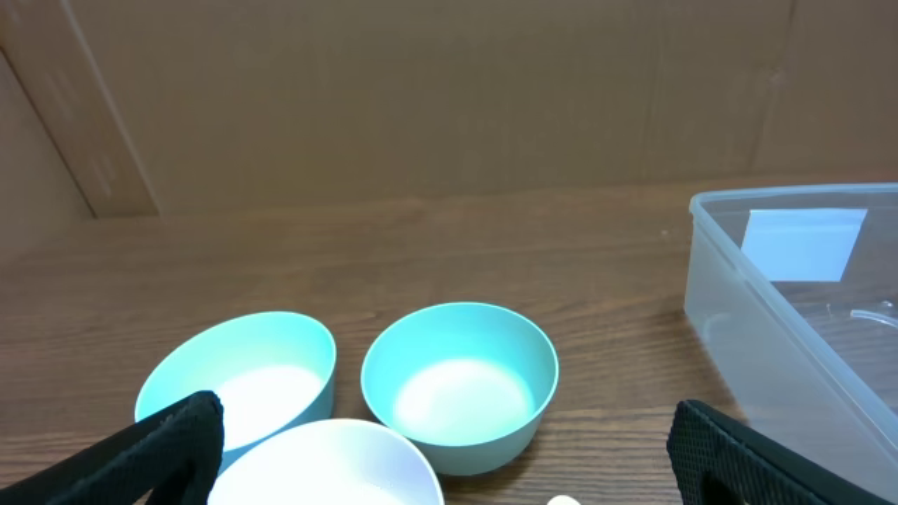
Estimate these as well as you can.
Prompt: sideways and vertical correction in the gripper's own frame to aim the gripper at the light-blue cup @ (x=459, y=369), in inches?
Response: right 0.3 in, down 5.9 in

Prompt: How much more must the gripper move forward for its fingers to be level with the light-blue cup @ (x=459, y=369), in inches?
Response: around 7.5 in

